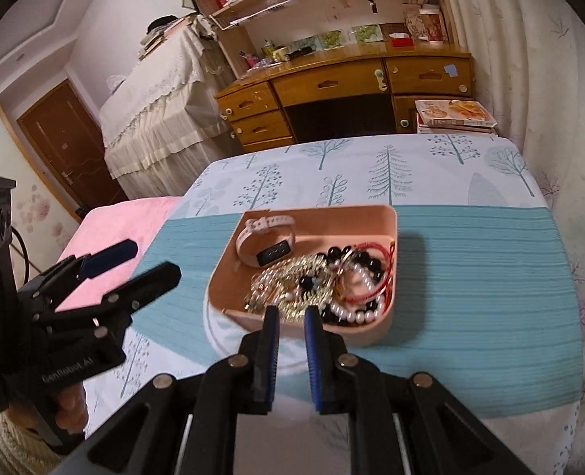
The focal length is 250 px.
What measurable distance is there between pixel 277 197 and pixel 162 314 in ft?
0.811

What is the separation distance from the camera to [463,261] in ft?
0.663

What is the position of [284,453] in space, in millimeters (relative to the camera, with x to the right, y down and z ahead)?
(-7, 180, 147)

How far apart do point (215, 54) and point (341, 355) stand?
1554mm

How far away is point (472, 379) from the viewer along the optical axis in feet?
0.436

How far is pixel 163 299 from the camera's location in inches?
12.72

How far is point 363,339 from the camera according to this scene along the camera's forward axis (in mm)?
175

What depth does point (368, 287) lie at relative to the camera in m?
0.215

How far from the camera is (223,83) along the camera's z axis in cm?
119.6

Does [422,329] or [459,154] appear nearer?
[422,329]

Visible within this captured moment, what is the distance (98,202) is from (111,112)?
1.433 metres

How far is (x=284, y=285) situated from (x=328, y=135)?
4.162 feet

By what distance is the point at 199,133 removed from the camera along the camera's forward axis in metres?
1.196

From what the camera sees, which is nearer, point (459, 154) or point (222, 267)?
point (222, 267)

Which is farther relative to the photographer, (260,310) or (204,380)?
(260,310)

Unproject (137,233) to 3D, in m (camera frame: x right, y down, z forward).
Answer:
(-0.581, -0.023, 0.796)

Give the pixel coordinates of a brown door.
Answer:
(68, 144)

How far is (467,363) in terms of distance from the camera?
0.144 meters
